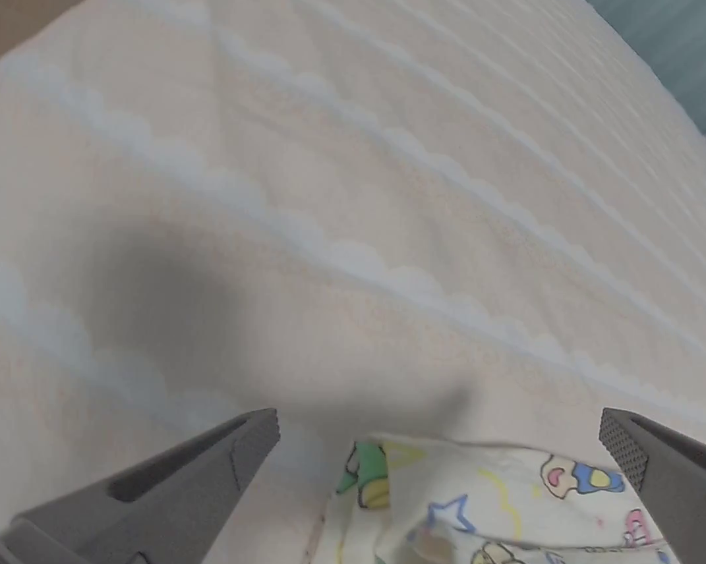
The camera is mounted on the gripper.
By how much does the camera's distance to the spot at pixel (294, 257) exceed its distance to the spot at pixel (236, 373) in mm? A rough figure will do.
20
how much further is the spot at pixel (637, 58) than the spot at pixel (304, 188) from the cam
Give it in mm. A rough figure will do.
486
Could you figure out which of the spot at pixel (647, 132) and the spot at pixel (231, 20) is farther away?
spot at pixel (647, 132)
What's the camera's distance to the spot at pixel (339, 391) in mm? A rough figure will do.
129
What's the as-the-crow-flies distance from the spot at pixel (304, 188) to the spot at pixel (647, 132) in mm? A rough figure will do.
569
